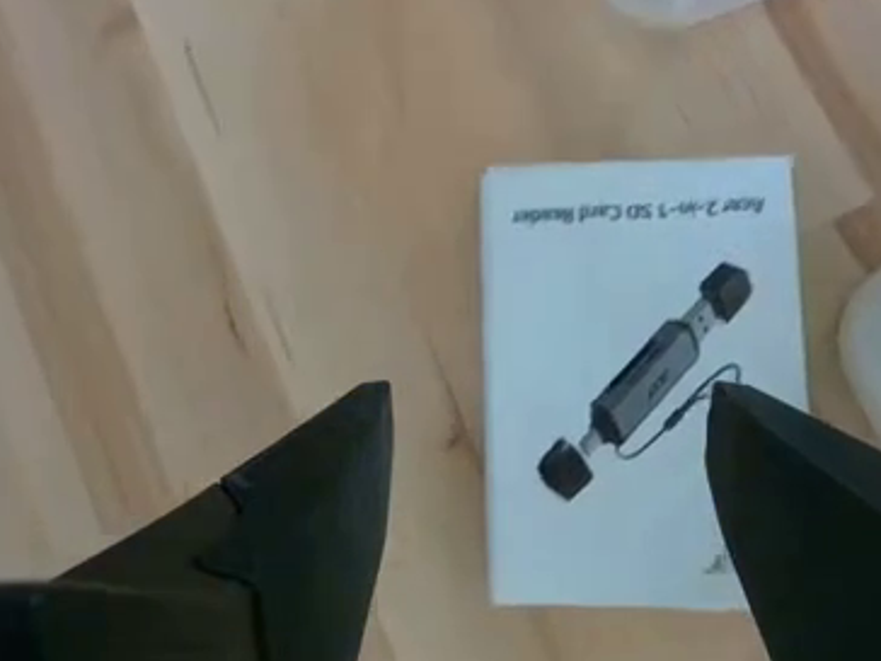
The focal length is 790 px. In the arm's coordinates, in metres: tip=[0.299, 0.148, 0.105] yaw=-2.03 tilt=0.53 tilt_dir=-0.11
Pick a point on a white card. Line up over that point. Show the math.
White card: pixel (640, 412)
Going straight down, the gripper lands at: (604, 415)
Error right in the image ≈ 0.009 m
Error up in the image ≈ 0.000 m
Image right, in the arm's axes = (cos(yaw), sin(yaw)) = (cos(-2.03), sin(-2.03)) = (-0.443, -0.896)
Image up, in the arm's axes = (-sin(yaw), cos(yaw)) = (0.896, -0.443)
Move = error right × image right + error up × image up = 0.009 × (-0.443, -0.896) + 0.000 × (0.896, -0.443) = (-0.004, -0.008) m
Target = tip + move = (0.299, 0.148) + (-0.004, -0.008) = (0.295, 0.140) m
Length of the move = √((-0.004)² + (-0.008)²) = 0.009 m
Already lined up (within 0.02 m)? 0.009 < 0.02, so yes
